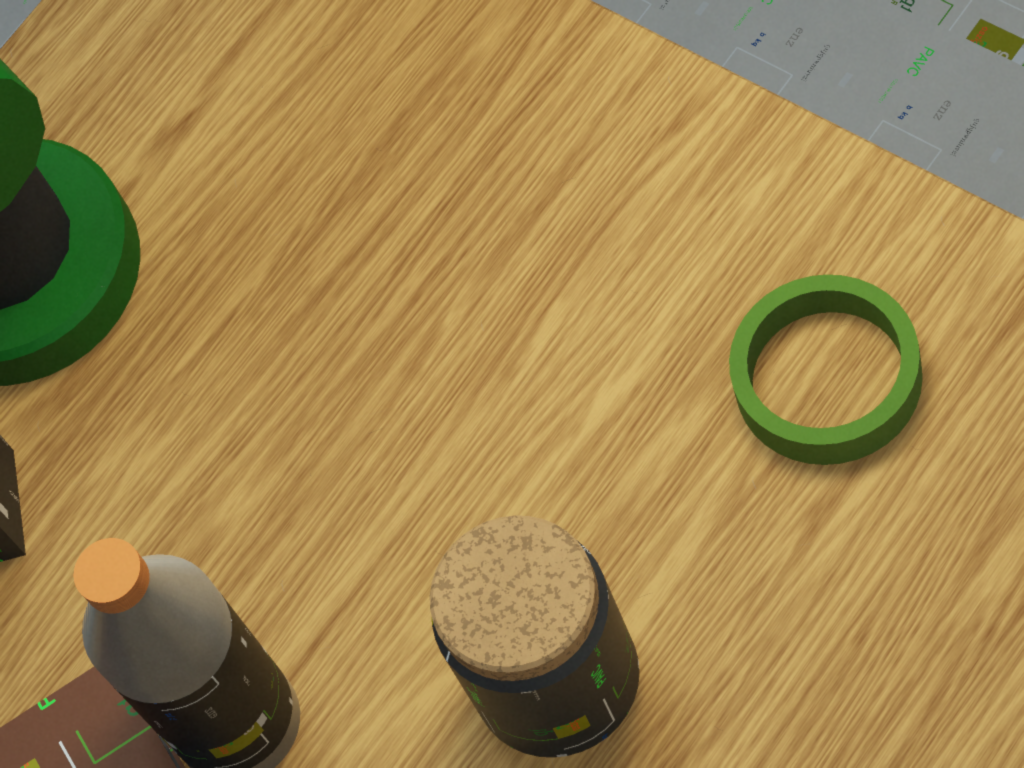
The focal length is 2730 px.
Compute the depth of the bottle at (184, 658) in camera coordinates. Measure in feet. Digits only. Answer: 4.0
Can you tell how far the spot at pixel (880, 411) is from the camera? Measure in feet. Digits only. Answer: 4.4
How far into the scene is the spot at pixel (591, 559), counting from the camera? Measure in feet. Digits only. Answer: 4.1
